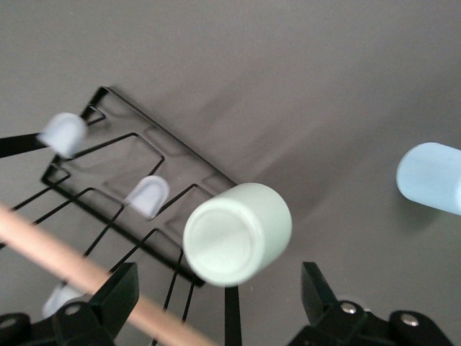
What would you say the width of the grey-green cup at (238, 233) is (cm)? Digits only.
5.4
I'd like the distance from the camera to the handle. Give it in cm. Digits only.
15.6
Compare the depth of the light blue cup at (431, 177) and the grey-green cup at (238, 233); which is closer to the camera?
grey-green cup
